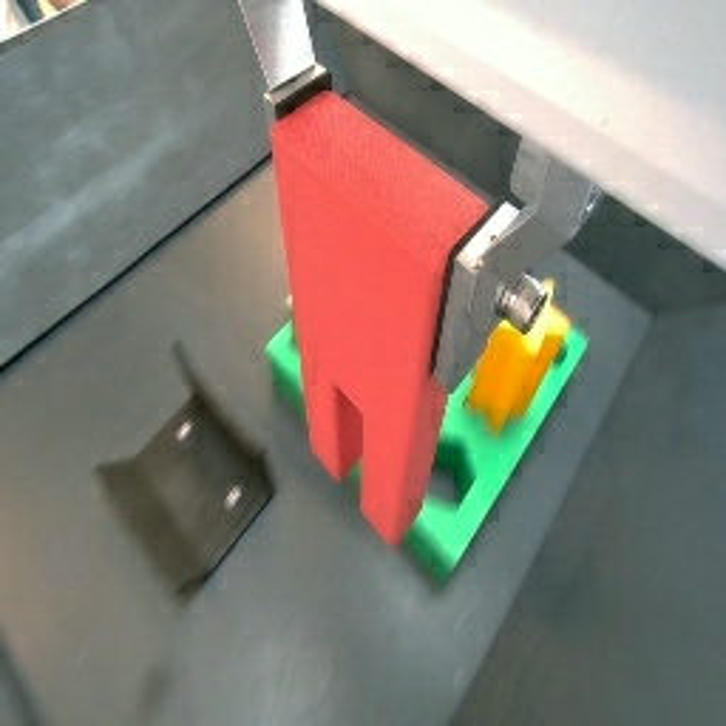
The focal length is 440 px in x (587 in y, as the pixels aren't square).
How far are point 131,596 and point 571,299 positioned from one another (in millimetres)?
522

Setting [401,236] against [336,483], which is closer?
[401,236]

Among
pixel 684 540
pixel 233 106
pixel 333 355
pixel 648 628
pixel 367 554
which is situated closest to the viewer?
pixel 333 355

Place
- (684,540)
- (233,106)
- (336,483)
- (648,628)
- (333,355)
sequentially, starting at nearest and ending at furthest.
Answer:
(333,355) → (648,628) → (684,540) → (336,483) → (233,106)

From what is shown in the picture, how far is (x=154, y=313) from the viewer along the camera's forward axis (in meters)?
0.51

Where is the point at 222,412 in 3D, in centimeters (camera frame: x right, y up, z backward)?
(-11.7, -3.3, -39.3)

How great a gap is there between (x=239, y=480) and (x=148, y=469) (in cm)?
8.9

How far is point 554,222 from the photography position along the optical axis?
8.8 centimetres

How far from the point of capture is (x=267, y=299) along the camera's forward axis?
52.0 centimetres

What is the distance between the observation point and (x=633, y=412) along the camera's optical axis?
1.444 ft

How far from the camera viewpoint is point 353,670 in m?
0.36

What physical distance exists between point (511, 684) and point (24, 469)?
1.519 ft

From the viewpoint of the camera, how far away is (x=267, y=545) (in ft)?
1.32

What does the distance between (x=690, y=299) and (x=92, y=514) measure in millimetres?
642

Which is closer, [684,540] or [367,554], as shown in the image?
[684,540]

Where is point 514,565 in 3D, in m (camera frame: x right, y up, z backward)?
(0.145, -0.138, -0.399)

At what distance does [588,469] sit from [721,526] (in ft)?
0.38

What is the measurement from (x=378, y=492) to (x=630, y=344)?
1.447 ft

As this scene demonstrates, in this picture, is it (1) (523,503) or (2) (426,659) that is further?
(1) (523,503)

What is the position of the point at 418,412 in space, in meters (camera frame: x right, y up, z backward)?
(0.020, -0.012, -0.142)

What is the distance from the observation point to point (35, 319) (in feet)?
1.58

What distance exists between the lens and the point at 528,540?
0.41 m

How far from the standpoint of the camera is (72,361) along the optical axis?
479mm
